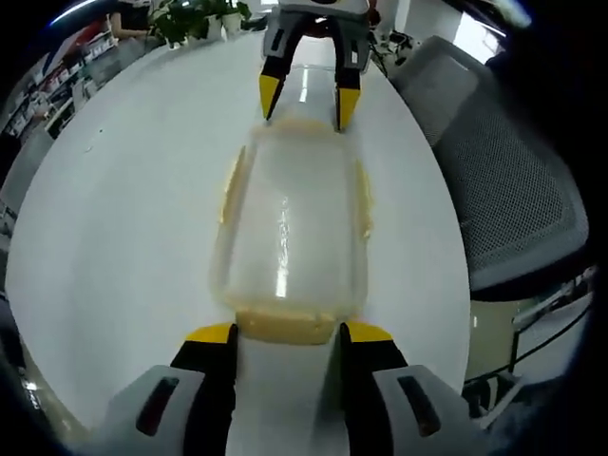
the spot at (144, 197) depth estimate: 16.2 cm
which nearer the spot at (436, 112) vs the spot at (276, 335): the spot at (276, 335)
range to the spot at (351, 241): 15.4 cm
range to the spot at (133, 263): 13.4 cm
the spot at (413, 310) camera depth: 13.2 cm
